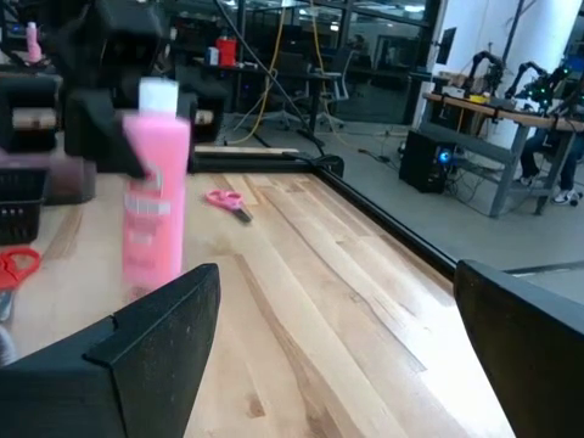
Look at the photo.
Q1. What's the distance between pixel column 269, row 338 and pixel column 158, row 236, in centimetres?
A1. About 12.8 centimetres, straight-line.

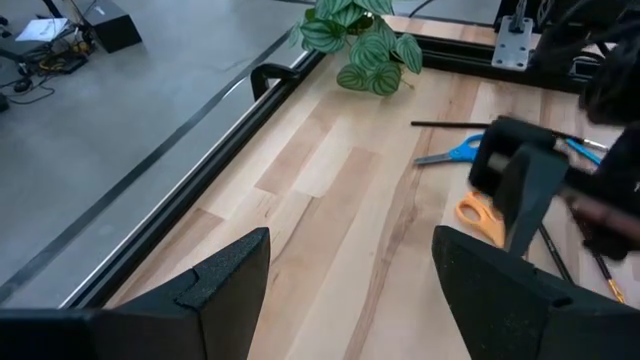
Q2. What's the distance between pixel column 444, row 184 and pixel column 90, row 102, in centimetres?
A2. About 249.8 centimetres, straight-line.

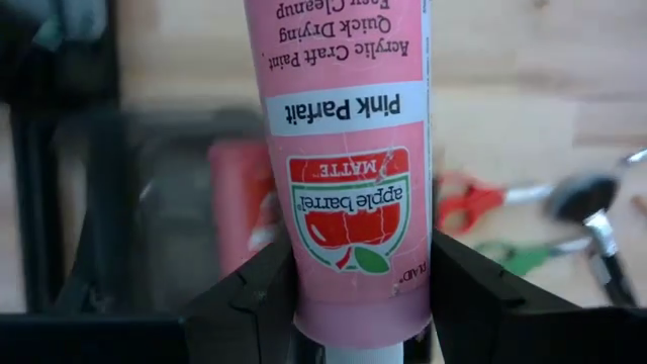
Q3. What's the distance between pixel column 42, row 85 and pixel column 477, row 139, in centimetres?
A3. About 32.8 centimetres, straight-line.

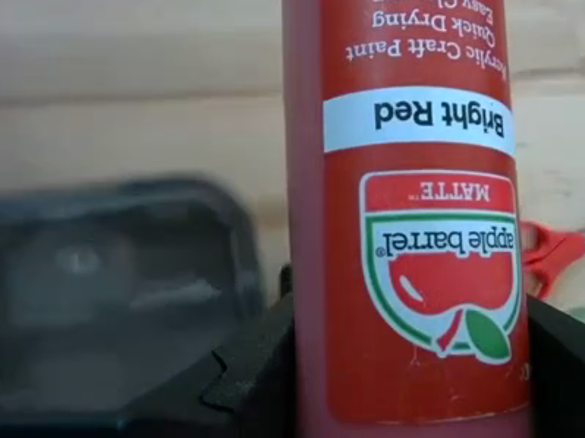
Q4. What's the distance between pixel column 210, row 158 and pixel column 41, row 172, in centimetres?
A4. About 7.5 centimetres, straight-line.

